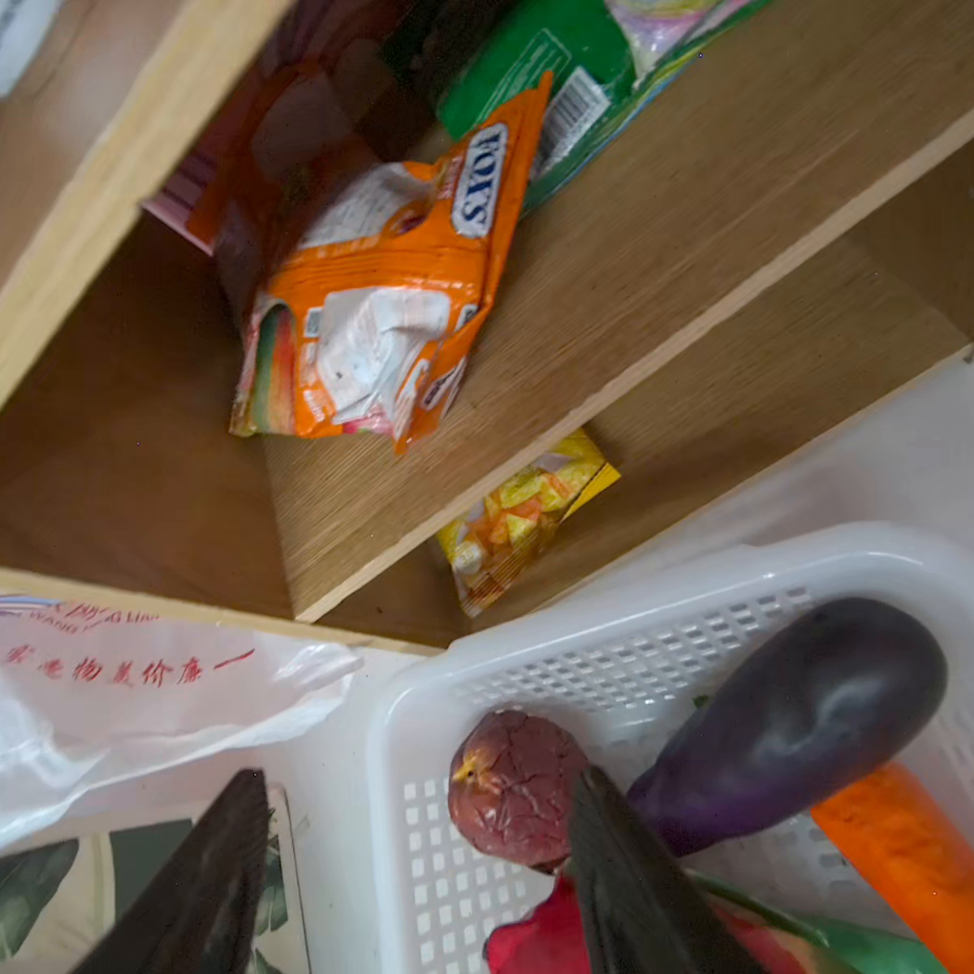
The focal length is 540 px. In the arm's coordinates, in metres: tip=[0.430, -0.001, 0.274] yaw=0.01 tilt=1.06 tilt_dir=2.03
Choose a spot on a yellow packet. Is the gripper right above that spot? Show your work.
Yellow packet: pixel (527, 507)
Going straight down, the gripper lands at: (684, 769)
Error right in the image ≈ -0.066 m
Error up in the image ≈ 0.135 m
Image right, in the arm's axes = (cos(yaw), sin(yaw)) = (cos(0.01), sin(0.01)) = (1.000, 0.010)
Image up, in the arm's axes = (-sin(yaw), cos(yaw)) = (-0.010, 1.000)
Move = error right × image right + error up × image up = -0.066 × (1.000, 0.010) + 0.135 × (-0.010, 1.000) = (-0.067, 0.134) m
Target = tip + move = (0.430, -0.001) + (-0.067, 0.134) = (0.363, 0.133) m
Length of the move = √((-0.067)² + 0.134²) = 0.150 m
Lined up (within 0.02 m)? 0.150 ≥ 0.02, so no
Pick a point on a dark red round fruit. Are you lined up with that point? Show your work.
Dark red round fruit: pixel (511, 785)
Going straight down, the gripper lands at: (684, 769)
Error right in the image ≈ -0.072 m
Error up in the image ≈ -0.006 m
Image right, in the arm's axes = (cos(yaw), sin(yaw)) = (cos(0.01), sin(0.01)) = (1.000, 0.010)
Image up, in the arm's axes = (-sin(yaw), cos(yaw)) = (-0.010, 1.000)
Move = error right × image right + error up × image up = -0.072 × (1.000, 0.010) + (-0.006) × (-0.010, 1.000) = (-0.072, -0.007) m
Target = tip + move = (0.430, -0.001) + (-0.072, -0.007) = (0.358, -0.008) m
Length of the move = √((-0.072)² + (-0.007)²) = 0.072 m
Lined up (within 0.02 m)? 0.072 ≥ 0.02, so no
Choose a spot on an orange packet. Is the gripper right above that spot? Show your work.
Orange packet: pixel (386, 286)
Going straight down, the gripper lands at: (684, 769)
Error right in the image ≈ -0.037 m
Error up in the image ≈ 0.156 m
Image right, in the arm's axes = (cos(yaw), sin(yaw)) = (cos(0.01), sin(0.01)) = (1.000, 0.010)
Image up, in the arm's axes = (-sin(yaw), cos(yaw)) = (-0.010, 1.000)
Move = error right × image right + error up × image up = -0.037 × (1.000, 0.010) + 0.156 × (-0.010, 1.000) = (-0.039, 0.156) m
Target = tip + move = (0.430, -0.001) + (-0.039, 0.156) = (0.391, 0.155) m
Length of the move = √((-0.039)² + 0.156²) = 0.161 m
Lined up (within 0.02 m)? 0.161 ≥ 0.02, so no
